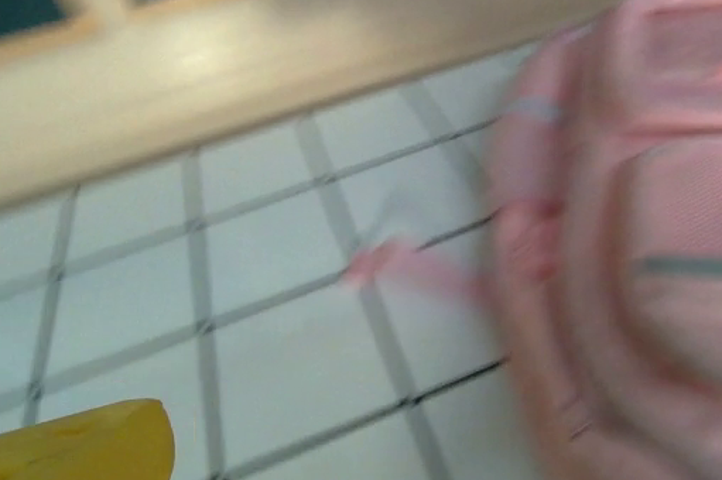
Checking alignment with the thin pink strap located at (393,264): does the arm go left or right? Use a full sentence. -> Relative to my fingers, the thin pink strap located at (393,264) is on my left.
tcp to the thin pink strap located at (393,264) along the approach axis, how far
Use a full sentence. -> Only counting the approach direction, the thin pink strap located at (393,264) is forward of the fingertip plane by 23.7 centimetres.
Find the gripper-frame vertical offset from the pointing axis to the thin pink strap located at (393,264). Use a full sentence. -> The gripper's vertical error to the thin pink strap located at (393,264), expressed in its own frame, is 10.6 centimetres down.
